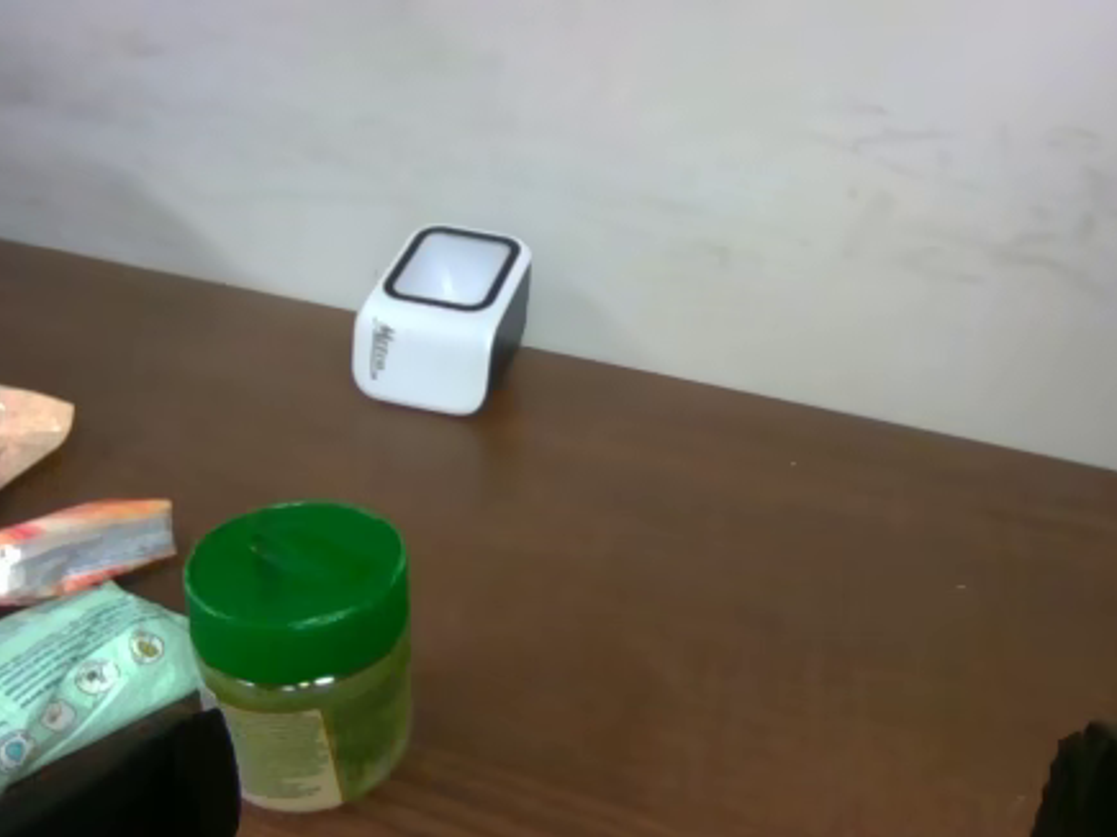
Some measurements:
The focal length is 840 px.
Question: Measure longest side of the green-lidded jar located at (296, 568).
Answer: 10.0 centimetres

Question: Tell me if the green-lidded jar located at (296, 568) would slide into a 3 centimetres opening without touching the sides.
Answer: nope

